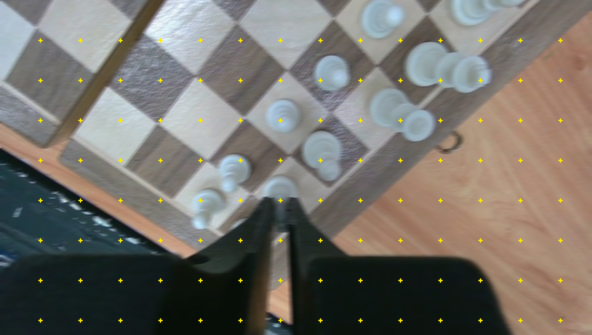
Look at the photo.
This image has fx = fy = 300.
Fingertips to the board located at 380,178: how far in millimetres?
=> 58 millimeters
